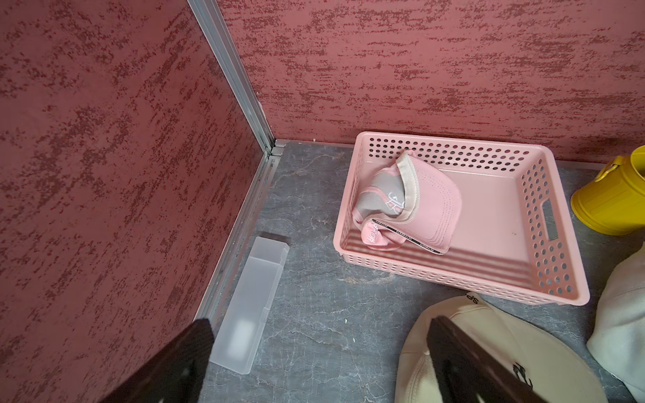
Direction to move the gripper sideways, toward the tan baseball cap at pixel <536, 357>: right.
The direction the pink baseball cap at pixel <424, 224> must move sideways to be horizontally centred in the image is left.
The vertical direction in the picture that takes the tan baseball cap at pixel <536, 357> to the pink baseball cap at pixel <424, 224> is up.
